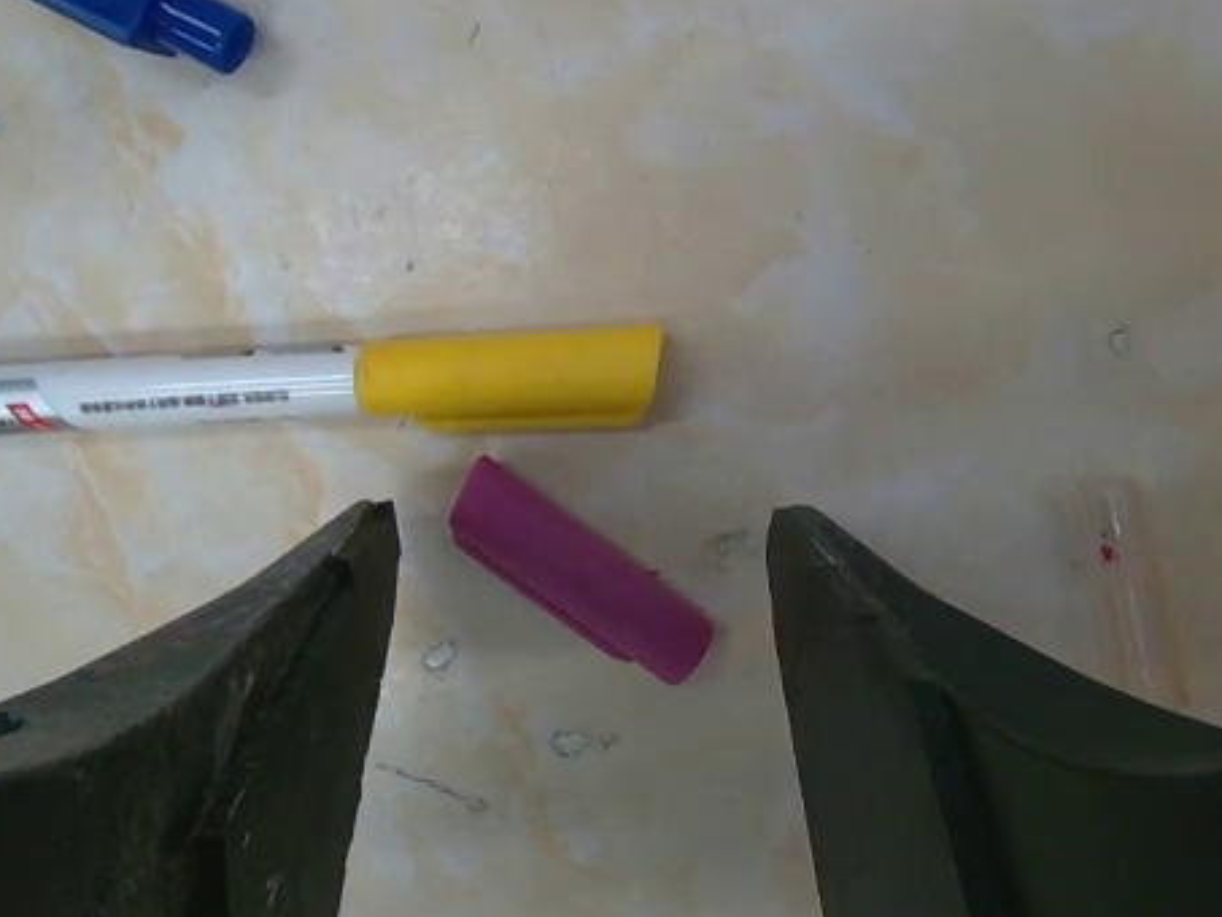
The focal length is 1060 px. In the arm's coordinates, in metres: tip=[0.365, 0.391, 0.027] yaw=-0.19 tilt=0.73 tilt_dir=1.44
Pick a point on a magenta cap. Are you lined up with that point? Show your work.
Magenta cap: pixel (519, 535)
Going straight down, the gripper lands at: (586, 510)
Gap right in the image ≈ -0.009 m
Gap up in the image ≈ -0.003 m
Image right, in the arm's axes = (cos(yaw), sin(yaw)) = (cos(-0.19), sin(-0.19)) = (0.982, -0.189)
Image up, in the arm's axes = (-sin(yaw), cos(yaw)) = (0.189, 0.982)
Move = gap right × image right + gap up × image up = -0.009 × (0.982, -0.189) + (-0.003) × (0.189, 0.982) = (-0.009, -0.001) m
Goal = tip + move = (0.365, 0.391) + (-0.009, -0.001) = (0.356, 0.390) m
Length of the move = √((-0.009)² + (-0.001)²) = 0.009 m
Lined up (within 0.02 m)? 0.009 < 0.02, so yes
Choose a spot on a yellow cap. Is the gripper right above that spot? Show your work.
Yellow cap: pixel (543, 376)
Going straight down, the gripper lands at: (586, 510)
Gap right in the image ≈ -0.005 m
Gap up in the image ≈ 0.019 m
Image right, in the arm's axes = (cos(yaw), sin(yaw)) = (cos(-0.19), sin(-0.19)) = (0.982, -0.189)
Image up, in the arm's axes = (-sin(yaw), cos(yaw)) = (0.189, 0.982)
Move = gap right × image right + gap up × image up = -0.005 × (0.982, -0.189) + 0.019 × (0.189, 0.982) = (-0.001, 0.020) m
Goal = tip + move = (0.365, 0.391) + (-0.001, 0.020) = (0.364, 0.411) m
Length of the move = √((-0.001)² + 0.020²) = 0.02002 m
Lined up (within 0.02 m)? 0.02002 ≥ 0.02, so no
